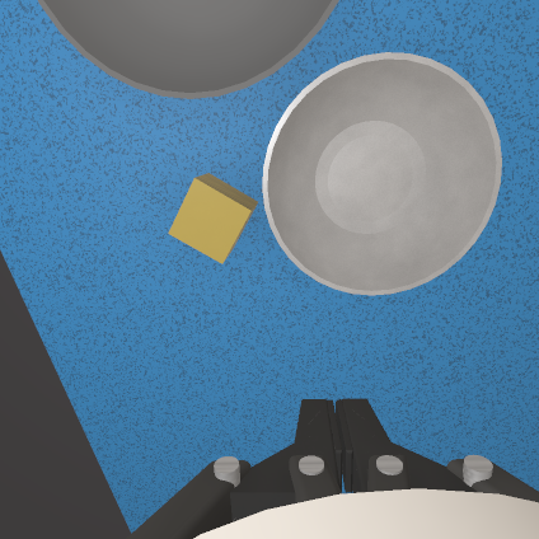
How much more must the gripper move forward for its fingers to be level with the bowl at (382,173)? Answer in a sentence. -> Ignoring sideways offset, the bowl at (382,173) is ahead of the fingertips along the gripper's axis by 19.7 cm.
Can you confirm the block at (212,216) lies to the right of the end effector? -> No.
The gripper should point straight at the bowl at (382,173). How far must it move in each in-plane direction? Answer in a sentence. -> Aiming the tool tip at the bowl at (382,173) without moving forward requires 4.7 cm to the right and 5.0 cm up.
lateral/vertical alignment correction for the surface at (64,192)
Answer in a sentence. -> The horizontal and vertical correction to target the surface at (64,192) is 16.7 cm to the left and 3.6 cm up.
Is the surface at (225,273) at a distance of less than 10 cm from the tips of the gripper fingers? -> No.
